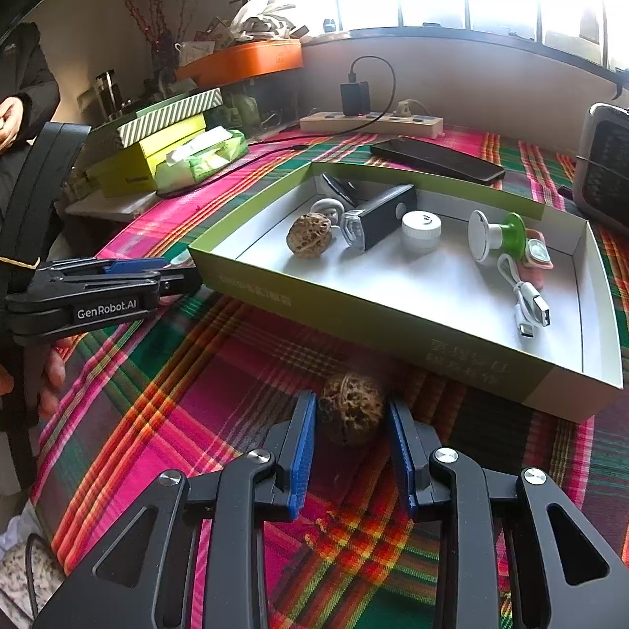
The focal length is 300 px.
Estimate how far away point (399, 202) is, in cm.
19.9
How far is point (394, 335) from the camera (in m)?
0.13
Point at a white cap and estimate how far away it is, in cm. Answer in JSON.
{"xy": [421, 228], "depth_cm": 18.0}
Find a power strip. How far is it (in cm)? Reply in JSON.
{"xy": [327, 121], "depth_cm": 43.8}
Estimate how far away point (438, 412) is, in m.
0.12
